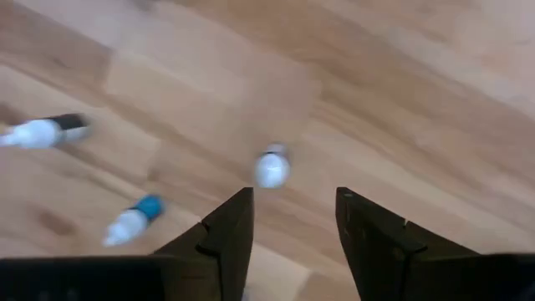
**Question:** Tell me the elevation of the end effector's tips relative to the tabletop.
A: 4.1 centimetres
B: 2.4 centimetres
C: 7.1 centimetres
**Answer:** C: 7.1 centimetres

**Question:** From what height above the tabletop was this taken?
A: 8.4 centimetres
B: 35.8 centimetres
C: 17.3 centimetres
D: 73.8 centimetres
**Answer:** C: 17.3 centimetres

